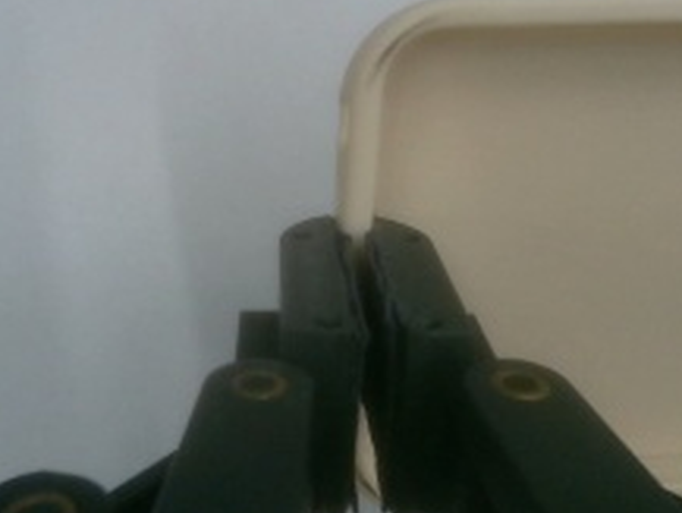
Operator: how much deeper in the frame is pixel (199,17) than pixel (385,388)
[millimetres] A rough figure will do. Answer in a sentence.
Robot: The range offset of pixel (199,17) beyond pixel (385,388) is 94 mm.
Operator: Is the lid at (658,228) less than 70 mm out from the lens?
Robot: no
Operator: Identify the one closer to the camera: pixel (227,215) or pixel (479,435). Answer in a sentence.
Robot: Comparing pixel (227,215) and pixel (479,435), the smaller distance from the camera belongs to pixel (479,435).
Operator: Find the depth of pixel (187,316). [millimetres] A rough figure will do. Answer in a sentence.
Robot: The camera sees pixel (187,316) at a depth of 159 mm.
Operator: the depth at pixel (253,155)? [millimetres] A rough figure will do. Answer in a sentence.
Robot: In camera coordinates, pixel (253,155) has a depth of 170 mm.
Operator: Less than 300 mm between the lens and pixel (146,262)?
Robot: yes
